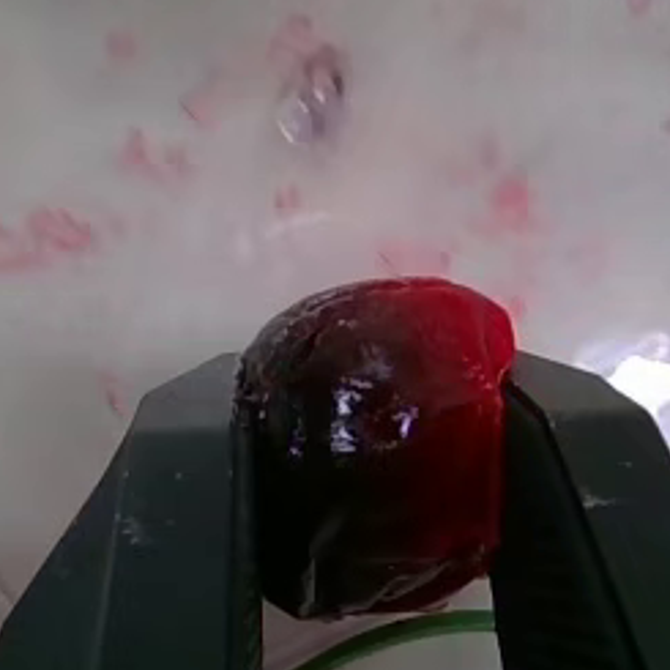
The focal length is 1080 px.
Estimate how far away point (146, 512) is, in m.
0.071
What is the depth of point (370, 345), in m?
0.085
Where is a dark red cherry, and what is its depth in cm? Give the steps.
Location: (373, 441)
Endpoints: (377, 283), (377, 611)
Span in pixels = 611 - 283 = 328 px
Physical span ~ 2.7 cm
Distance = focal length * physical span / span in pixels = 1080 * 2.7 / 328 = 8.9 cm
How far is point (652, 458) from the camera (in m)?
0.073
